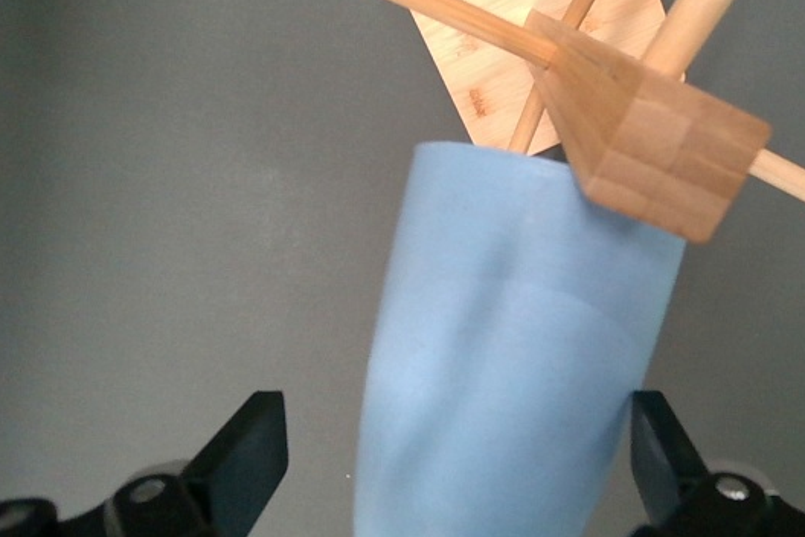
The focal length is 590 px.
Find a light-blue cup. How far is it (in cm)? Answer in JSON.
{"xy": [528, 293], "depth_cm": 13.0}
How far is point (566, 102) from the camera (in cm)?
15.4
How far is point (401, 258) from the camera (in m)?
0.153
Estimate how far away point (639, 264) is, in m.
0.134
